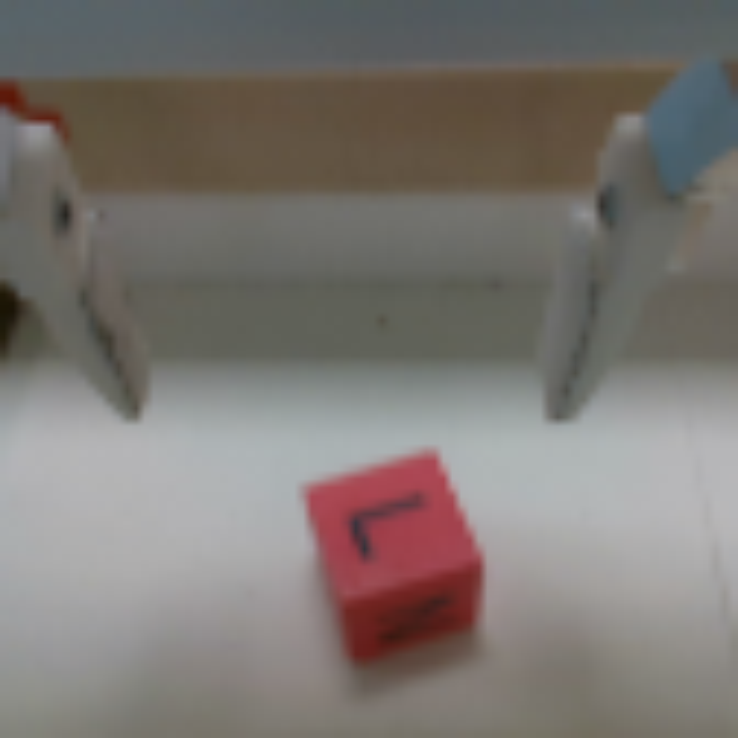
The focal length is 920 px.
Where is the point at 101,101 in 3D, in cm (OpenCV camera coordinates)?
(-6.6, -6.4, 22.2)

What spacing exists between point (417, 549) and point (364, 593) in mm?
16

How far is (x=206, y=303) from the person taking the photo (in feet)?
1.025

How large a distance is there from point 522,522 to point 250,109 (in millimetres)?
131

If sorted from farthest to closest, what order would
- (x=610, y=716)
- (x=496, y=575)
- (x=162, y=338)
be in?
1. (x=162, y=338)
2. (x=496, y=575)
3. (x=610, y=716)

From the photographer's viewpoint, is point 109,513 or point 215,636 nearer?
point 215,636

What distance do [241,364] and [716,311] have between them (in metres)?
0.154

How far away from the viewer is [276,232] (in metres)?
0.299

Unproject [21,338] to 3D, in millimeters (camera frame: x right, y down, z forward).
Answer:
(-116, -11, 304)

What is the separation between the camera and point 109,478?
271 millimetres

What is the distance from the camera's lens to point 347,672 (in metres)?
0.232

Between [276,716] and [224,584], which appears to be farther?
[224,584]

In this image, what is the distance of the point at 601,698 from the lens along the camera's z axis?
226mm

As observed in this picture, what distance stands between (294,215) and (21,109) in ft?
0.300

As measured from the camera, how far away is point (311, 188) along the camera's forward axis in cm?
23.7

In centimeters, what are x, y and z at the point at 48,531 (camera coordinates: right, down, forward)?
(-9.2, 4.5, 26.1)

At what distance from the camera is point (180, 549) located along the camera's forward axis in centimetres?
25.6

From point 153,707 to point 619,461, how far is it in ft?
0.466

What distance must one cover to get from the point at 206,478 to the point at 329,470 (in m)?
0.036

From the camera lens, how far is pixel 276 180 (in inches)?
9.29

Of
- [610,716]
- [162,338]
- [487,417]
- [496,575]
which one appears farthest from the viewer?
[162,338]

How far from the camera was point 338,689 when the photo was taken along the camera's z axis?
0.230 m

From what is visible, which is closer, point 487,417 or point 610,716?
point 610,716
